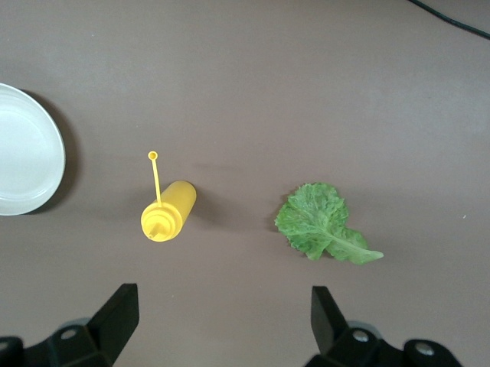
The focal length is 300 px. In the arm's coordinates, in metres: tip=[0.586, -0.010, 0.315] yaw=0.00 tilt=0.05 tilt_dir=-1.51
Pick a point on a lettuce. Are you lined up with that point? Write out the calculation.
Lettuce: pixel (311, 218)
Spot straight below the gripper: (237, 188)
Error right in the picture ≈ 0.116 m
Error up in the picture ≈ -0.045 m
Picture right, in the arm's axes = (cos(yaw), sin(yaw)) = (cos(0.00), sin(0.00)) = (1.000, 0.000)
Picture up, in the arm's axes = (-sin(yaw), cos(yaw)) = (0.000, 1.000)
Move = error right * picture right + error up * picture up = 0.116 * (1.000, 0.000) + (-0.045) * (0.000, 1.000) = (0.116, -0.045) m
New position = tip + move = (0.586, -0.010) + (0.116, -0.045) = (0.702, -0.055) m
Length of the move = sqrt(0.116^2 + (-0.045)^2) = 0.124 m
Lined up (within 0.02 m)? 0.124 >= 0.02, so no
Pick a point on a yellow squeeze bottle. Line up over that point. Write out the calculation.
Yellow squeeze bottle: pixel (164, 217)
Spot straight below the gripper: (237, 188)
Error right in the picture ≈ -0.078 m
Error up in the picture ≈ -0.003 m
Picture right, in the arm's axes = (cos(yaw), sin(yaw)) = (cos(0.00), sin(0.00)) = (1.000, 0.000)
Picture up, in the arm's axes = (-sin(yaw), cos(yaw)) = (0.000, 1.000)
Move = error right * picture right + error up * picture up = -0.078 * (1.000, 0.000) + (-0.003) * (0.000, 1.000) = (-0.078, -0.003) m
New position = tip + move = (0.586, -0.010) + (-0.078, -0.003) = (0.508, -0.013) m
Length of the move = sqrt((-0.078)^2 + (-0.003)^2) = 0.078 m
Lined up before moving (within 0.02 m)? 0.078 >= 0.02, so no
